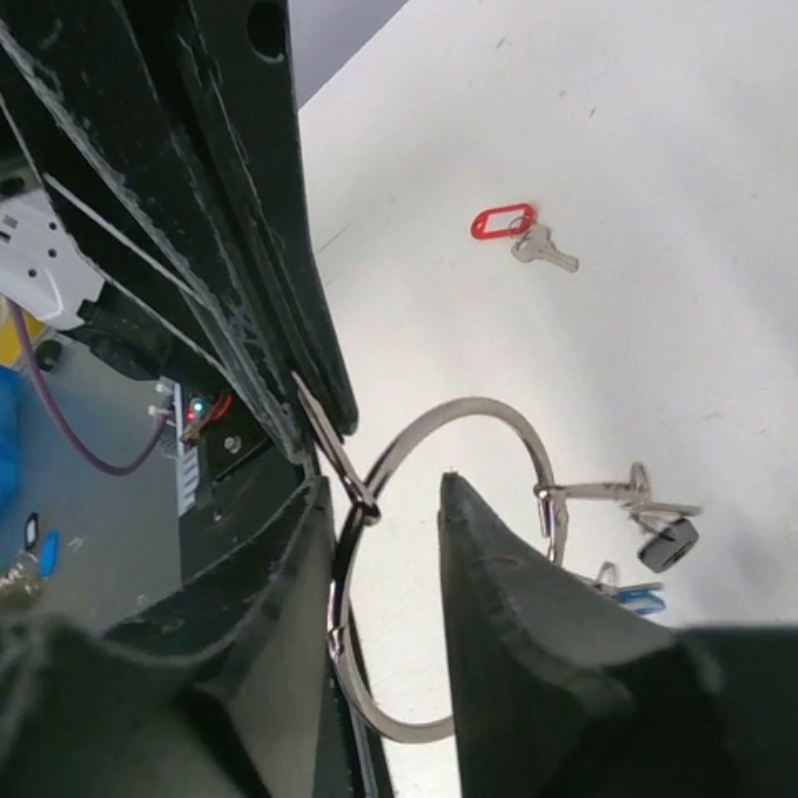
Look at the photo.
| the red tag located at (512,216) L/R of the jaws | right |
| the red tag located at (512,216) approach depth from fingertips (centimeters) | 31 |
